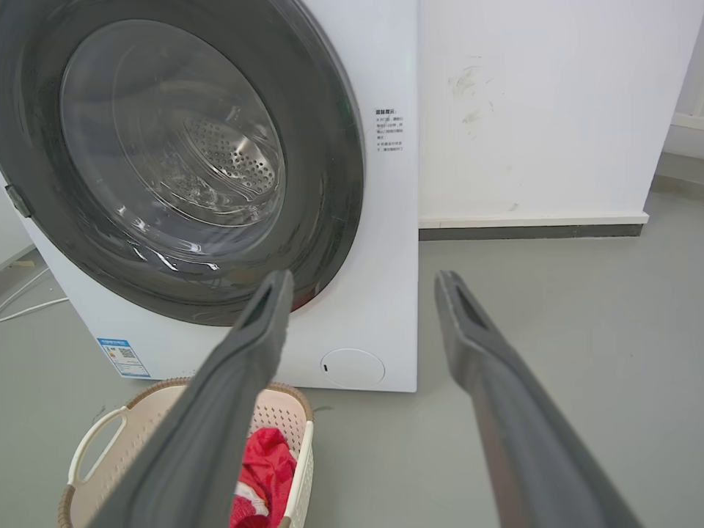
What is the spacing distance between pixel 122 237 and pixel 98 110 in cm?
17.8

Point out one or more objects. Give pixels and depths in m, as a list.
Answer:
- door [322,133]: 0.374 m

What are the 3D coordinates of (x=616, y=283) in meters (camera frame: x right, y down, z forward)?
(0.672, 0.050, 0.901)

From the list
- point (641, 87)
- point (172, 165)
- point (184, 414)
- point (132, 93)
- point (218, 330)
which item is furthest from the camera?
point (641, 87)

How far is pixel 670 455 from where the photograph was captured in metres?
0.55

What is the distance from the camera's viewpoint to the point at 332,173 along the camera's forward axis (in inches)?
15.48

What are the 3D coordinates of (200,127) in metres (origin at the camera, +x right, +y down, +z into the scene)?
(-0.206, -0.186, 0.488)

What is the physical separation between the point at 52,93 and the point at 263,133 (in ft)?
0.85

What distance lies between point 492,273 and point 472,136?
379 mm

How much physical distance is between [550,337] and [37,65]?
3.183 feet

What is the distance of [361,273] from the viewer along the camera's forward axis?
525 millimetres

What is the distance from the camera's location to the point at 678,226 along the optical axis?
3.548ft

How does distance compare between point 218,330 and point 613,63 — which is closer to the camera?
point 218,330

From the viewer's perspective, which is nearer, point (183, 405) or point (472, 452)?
point (183, 405)

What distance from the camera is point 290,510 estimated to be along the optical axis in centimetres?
40.6

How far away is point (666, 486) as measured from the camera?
1.695ft

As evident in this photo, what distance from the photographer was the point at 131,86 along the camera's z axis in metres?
0.46

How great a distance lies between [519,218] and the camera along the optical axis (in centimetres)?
107.8
